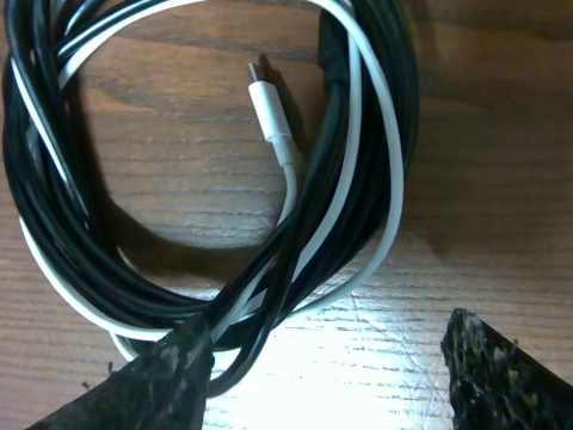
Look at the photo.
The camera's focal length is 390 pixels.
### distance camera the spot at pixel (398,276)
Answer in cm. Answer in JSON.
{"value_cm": 12.1}

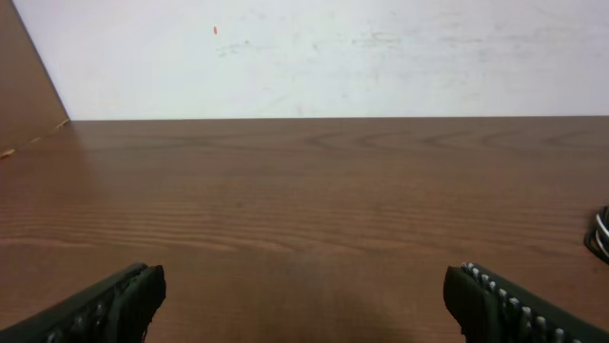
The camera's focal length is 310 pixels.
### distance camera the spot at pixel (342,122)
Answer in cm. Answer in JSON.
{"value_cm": 59.0}

